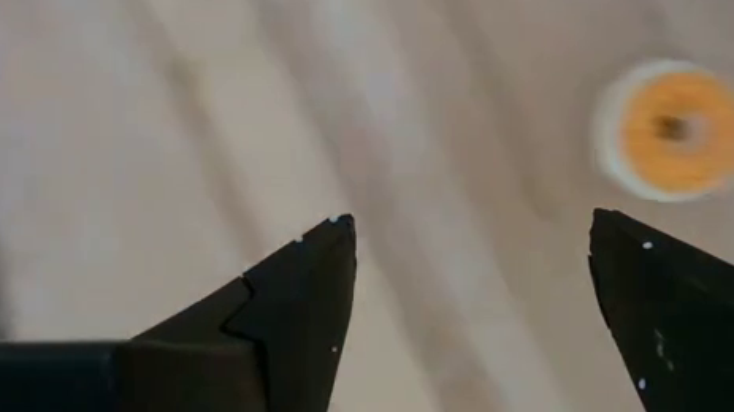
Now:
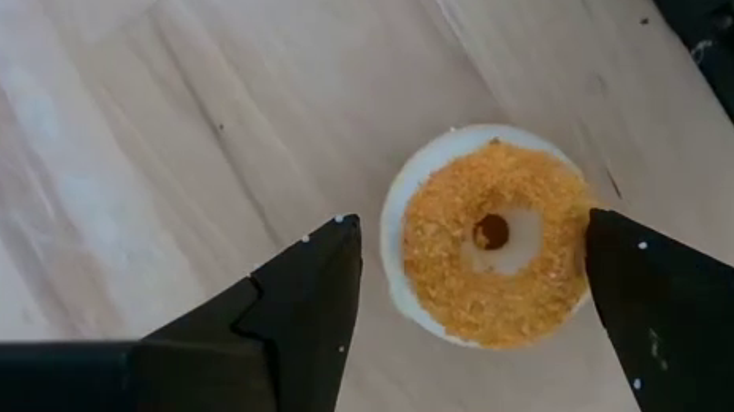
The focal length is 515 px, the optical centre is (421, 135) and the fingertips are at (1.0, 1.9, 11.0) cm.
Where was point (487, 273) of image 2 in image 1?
[671, 152]
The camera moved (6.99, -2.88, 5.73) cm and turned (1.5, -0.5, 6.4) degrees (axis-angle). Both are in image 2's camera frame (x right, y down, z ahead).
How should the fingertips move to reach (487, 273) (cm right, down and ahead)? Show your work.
Match in image 1: (671, 152)
Lens distortion: small
Without the rotation = (671, 152) rotated by (-1.5, 0.5, -6.4) degrees = (678, 137)
Shift in x = 678 − 487 = 191 px
Pixels from centre = 678 − 421 = 257 px
Depth = (focal length × move right − pixels from centre × move ahead) ÷ shift = (515 × 6.99 − 257 × 5.73) ÷ 191 = (3599.85 − 1472.61) ÷ 191 = 2127.24 ÷ 191 = 11.1 cm
Right of the camera = (x − centre x) × depth ÷ focal length = (487 − 421) × 11.1 ÷ 515 = 1.4 cm
Down from the camera = (y − centre y) × depth ÷ focal length = (273 − 135) × 11.1 ÷ 515 = 3.0 cm
From the fingertips = (right, down, depth) − fingertips = (1.4, 3.0, 11.1) − (1.0, 1.9, 11.0) = (0.4, 1.1, 0.1) cm
Between the fingers? maybe
